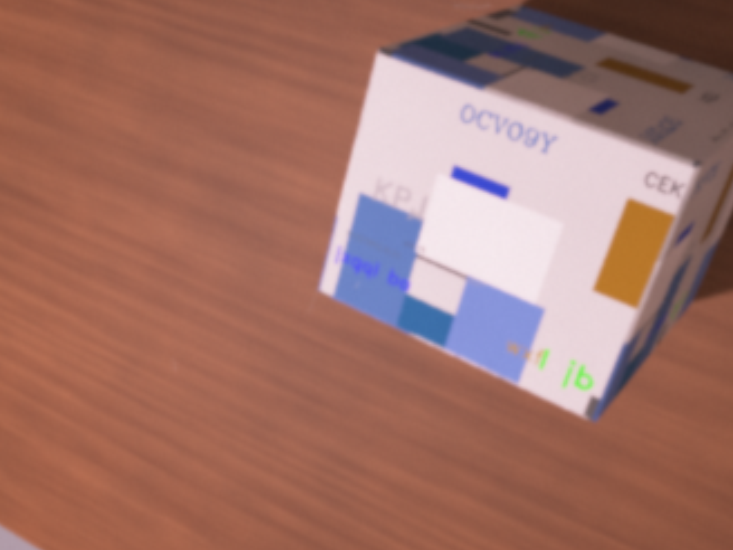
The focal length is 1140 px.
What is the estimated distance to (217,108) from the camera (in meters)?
0.359

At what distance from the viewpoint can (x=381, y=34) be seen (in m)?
0.326

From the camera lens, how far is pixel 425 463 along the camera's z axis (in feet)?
1.189

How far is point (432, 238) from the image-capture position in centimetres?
24.5

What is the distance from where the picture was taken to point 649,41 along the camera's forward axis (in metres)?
0.293

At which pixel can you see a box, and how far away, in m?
[541, 197], 0.231 m

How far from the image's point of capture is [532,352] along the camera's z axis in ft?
0.794

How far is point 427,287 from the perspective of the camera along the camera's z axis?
24.9 cm
